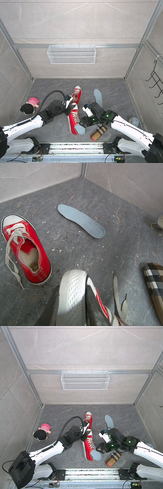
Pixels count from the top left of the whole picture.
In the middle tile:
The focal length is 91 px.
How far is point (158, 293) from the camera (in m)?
0.24
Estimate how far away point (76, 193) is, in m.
0.52
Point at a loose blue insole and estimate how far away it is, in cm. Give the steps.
Location: (81, 220)
Endpoints: (59, 204), (104, 236)
Size in the image = sqrt((104 - 59)^2 + (236 - 204)^2) = 55 px
Physical size ≈ 24.0 cm
Depth = focal length * physical size / size in the image = 91 * 24.0 / 55 = 39.7 cm
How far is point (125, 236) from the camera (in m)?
0.38
